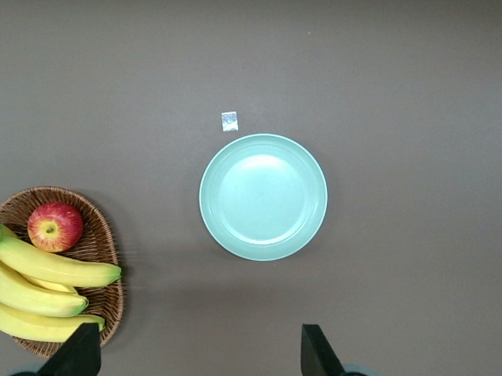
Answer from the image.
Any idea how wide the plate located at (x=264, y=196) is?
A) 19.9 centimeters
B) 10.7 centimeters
A
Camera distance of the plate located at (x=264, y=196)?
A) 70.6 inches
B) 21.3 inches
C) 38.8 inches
B
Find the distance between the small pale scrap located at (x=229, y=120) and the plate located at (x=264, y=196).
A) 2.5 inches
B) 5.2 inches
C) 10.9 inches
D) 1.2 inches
B
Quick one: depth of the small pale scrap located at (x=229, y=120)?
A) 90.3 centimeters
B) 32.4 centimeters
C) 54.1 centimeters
C
